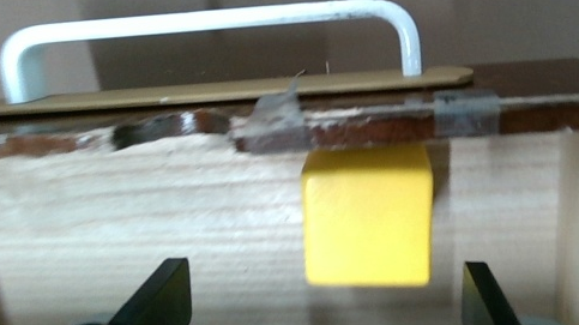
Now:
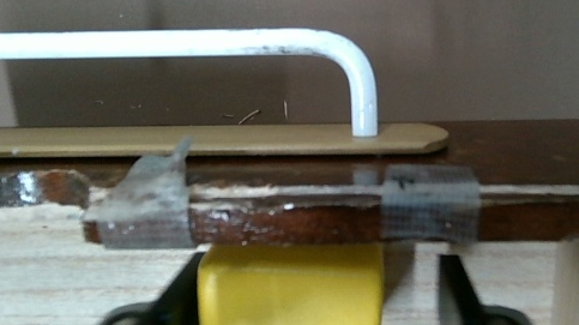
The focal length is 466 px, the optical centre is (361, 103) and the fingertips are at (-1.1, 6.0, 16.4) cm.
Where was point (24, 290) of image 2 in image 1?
[152, 213]
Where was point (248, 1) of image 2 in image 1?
out of view
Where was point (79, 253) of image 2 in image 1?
[190, 183]
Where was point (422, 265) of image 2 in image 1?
[455, 178]
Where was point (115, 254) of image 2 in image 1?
[218, 182]
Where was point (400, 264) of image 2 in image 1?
[439, 177]
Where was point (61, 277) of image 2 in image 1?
[178, 202]
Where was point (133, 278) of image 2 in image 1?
[232, 200]
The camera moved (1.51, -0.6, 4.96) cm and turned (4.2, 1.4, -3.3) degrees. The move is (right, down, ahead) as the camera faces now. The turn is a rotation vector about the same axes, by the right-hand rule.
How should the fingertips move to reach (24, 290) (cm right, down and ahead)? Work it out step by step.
Match in image 1: (152, 213)
Lens distortion: small
Without the rotation = (152, 213) rotated by (-4.2, -1.4, 3.3) degrees = (127, 238)
Parallax in x = 127 - 24 = 103 px
Pixels from centre = 127 - 361 = -234 px
Depth = (focal length · move right - pixels from centre · move ahead) / parallax = (466 · 1.51 - (-234) · 4.96) / 103 = (703.66 - (-1160.64)) / 103 = 1864.3 / 103 = 18.1 cm
Right of the camera ≈ -13.3 cm
Down from the camera ≈ 7.4 cm
Offset = (right, down, depth) - fingertips = (-13.3, 7.4, 18.1) - (-1.1, 6.0, 16.4) = (-12.2, 1.4, 1.7) cm
Would the fingertips close on that exact spot? no
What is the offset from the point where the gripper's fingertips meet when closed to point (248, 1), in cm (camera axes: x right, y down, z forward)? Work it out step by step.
Match in image 1: out of view, so can't triangulate
Estimated depth ≈ 27.2 cm
Right of the camera = (x - centre x) · depth / focal length = (248 - 361) · 27.2 / 466 = -6.6 cm
Down from the camera = (y - centre y) · depth / focal length = (1 - 103) · 27.2 / 466 = -6.0 cm
Offset = (right, down, depth) - fingertips = (-6.6, -6.0, 27.2) - (-1.1, 6.0, 16.4) = (-5.5, -12.0, 10.8) cm
Would the fingertips close on that exact spot? no
